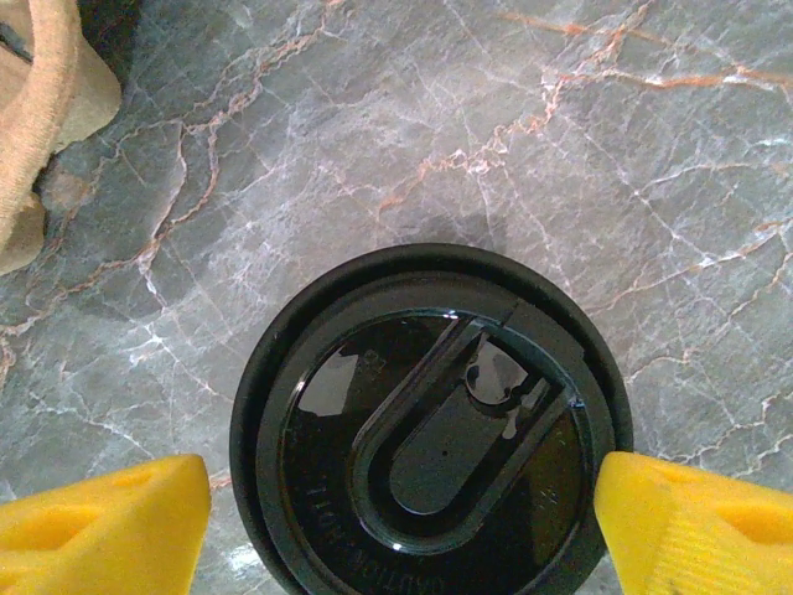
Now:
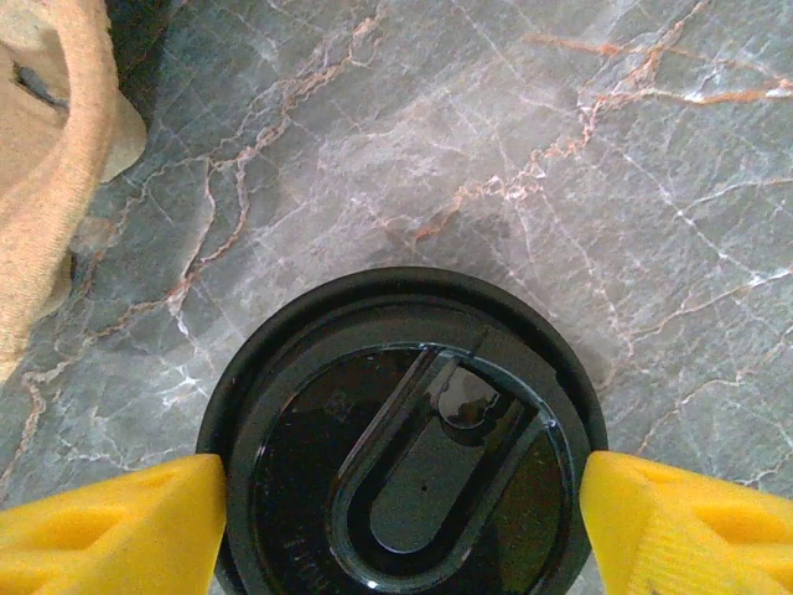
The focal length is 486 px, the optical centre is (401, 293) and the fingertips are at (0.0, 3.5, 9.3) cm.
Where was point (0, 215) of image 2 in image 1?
out of view
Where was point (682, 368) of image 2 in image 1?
[631, 344]
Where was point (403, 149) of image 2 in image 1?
[370, 120]
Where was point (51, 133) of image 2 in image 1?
[19, 83]
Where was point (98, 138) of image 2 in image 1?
[59, 86]
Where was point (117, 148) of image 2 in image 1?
[86, 103]
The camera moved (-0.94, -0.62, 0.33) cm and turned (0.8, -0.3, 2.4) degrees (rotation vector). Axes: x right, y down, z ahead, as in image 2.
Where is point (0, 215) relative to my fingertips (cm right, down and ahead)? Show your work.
Match in image 1: out of view, so can't triangulate
Depth by eye ≈ 8.4 cm
Right of the camera = (x - centre x) × depth / focal length = (0 - 401) × 8.4 / 486 = -6.9 cm
Down from the camera = (y - centre y) × depth / focal length = (215 - 293) × 8.4 / 486 = -1.3 cm
Offset = (right, down, depth) - fingertips = (-6.9, -1.3, 8.4) - (0.0, 3.5, 9.3) = (-6.9, -4.8, -0.9) cm
Between the fingers? no
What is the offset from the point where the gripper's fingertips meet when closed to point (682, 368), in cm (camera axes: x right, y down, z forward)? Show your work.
Match in image 1: (631, 344)
Lens distortion: small
With the camera's turn undone = (631, 344) rotated by (-0.8, 0.3, -2.4) degrees = (637, 341)
Shift in x = 637 - 682 = -45 px
Pixels from centre = 637 - 401 = 236 px
Depth = (focal length × move right - pixels from centre × move ahead) / shift = (486 × (-0.94) - 236 × 0.33) / (-45) = (-456.84 - 77.88) / (-45) = -534.72 / (-45) = 11.9 cm
Right of the camera = (x - centre x) × depth / focal length = (682 - 401) × 11.9 / 486 = 6.9 cm
Down from the camera = (y - centre y) × depth / focal length = (368 - 293) × 11.9 / 486 = 1.8 cm
Offset = (right, down, depth) - fingertips = (6.9, 1.8, 11.9) - (0.0, 3.5, 9.3) = (6.9, -1.7, 2.6) cm
Between the fingers? no
